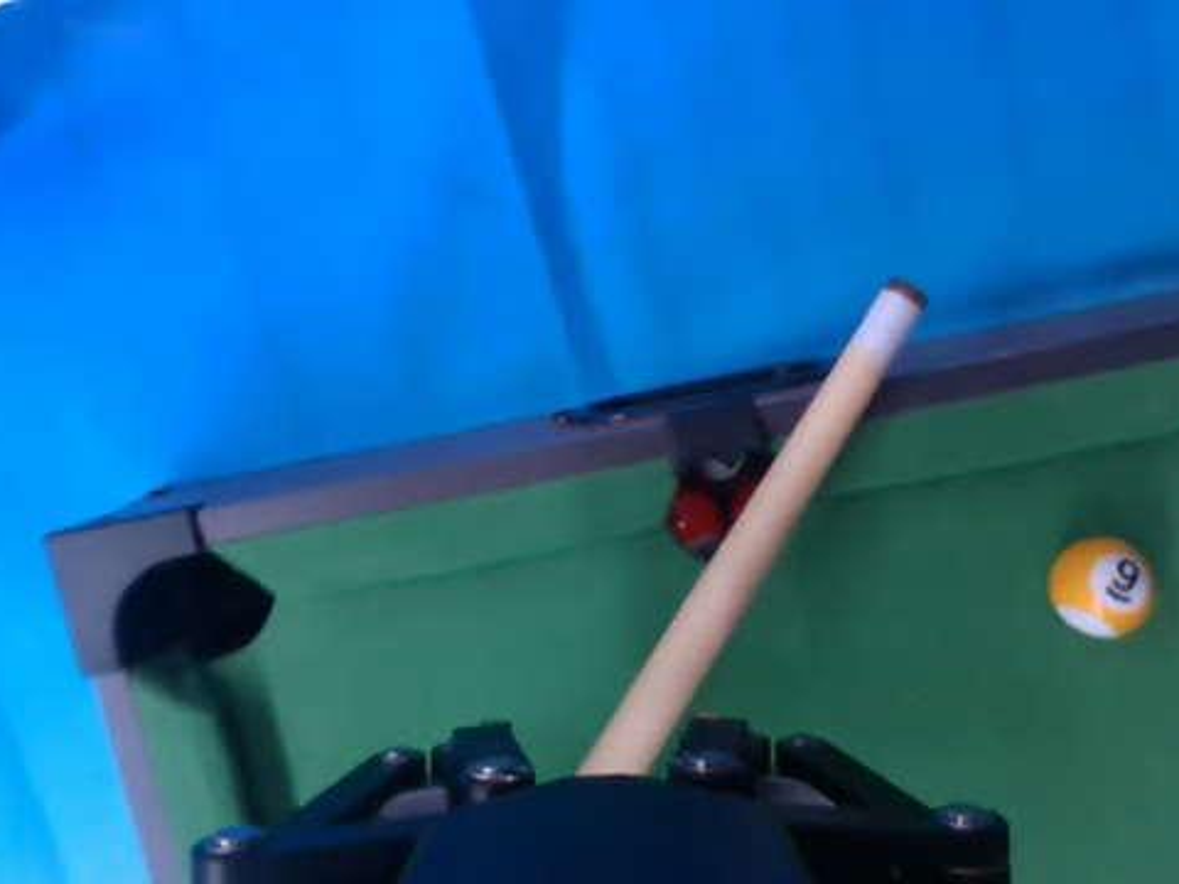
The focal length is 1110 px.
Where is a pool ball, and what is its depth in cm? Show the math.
Location: (1101, 585)
Opposite edges: (1101, 538), (1101, 637)
Apparent size = 637 − 538 = 99 px
True size ≈ 2.5 cm
Depth = focal length × true size / apparent size = 1110 × 2.5 / 99 = 28.0 cm
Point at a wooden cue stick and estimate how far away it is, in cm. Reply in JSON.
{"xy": [659, 696], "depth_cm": 27.9}
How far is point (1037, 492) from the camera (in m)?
0.30
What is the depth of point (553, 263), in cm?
34.5
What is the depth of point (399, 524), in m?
0.28
